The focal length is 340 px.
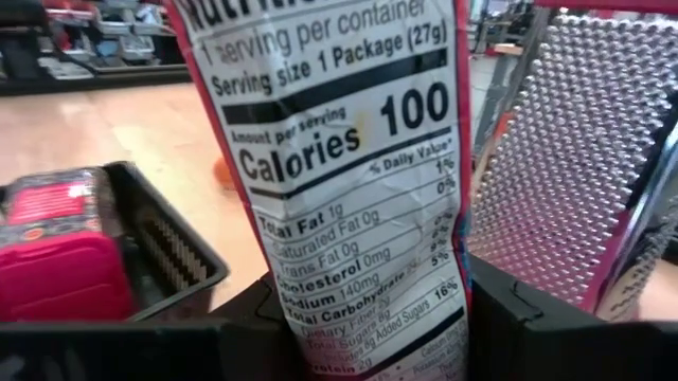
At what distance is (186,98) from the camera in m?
0.468

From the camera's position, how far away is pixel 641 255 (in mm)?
146

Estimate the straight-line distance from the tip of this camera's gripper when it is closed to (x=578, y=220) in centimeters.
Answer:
9.7

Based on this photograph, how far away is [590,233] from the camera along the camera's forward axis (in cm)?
14.3

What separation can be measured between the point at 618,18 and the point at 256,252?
20.5 centimetres

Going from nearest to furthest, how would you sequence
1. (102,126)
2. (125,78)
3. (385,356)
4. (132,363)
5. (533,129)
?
(132,363), (385,356), (533,129), (102,126), (125,78)

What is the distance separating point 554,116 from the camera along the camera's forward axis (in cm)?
14.1

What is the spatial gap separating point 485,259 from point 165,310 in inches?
5.90

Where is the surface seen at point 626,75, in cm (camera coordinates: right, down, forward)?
(10.3, -4.2, 12.2)

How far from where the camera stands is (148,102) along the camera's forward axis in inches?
17.38

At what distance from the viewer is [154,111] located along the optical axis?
41.3cm

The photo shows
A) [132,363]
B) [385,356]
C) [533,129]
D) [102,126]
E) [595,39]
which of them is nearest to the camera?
[132,363]

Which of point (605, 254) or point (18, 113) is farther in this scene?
point (18, 113)

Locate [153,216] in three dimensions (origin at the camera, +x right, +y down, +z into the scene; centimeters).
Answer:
(-9.9, 1.3, 17.9)

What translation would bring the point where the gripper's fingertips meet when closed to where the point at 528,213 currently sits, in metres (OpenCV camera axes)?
(0.075, -0.009, 0.047)

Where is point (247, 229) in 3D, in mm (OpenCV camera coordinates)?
(-64, 25, 236)

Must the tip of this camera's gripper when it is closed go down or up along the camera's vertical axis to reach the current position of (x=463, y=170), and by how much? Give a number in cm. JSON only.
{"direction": "up", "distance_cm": 2.2}

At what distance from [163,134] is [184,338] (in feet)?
1.230

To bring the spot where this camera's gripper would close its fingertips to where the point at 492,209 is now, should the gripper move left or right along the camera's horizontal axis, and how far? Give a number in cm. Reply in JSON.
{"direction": "right", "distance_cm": 6.4}

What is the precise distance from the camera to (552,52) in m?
0.136

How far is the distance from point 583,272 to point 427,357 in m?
0.120

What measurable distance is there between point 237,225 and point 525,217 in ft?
0.581

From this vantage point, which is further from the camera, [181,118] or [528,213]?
[181,118]

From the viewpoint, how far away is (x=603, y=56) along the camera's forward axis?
0.125 meters

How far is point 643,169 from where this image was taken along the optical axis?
12.7cm

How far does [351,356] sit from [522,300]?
3.4cm

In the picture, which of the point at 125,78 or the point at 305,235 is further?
the point at 125,78
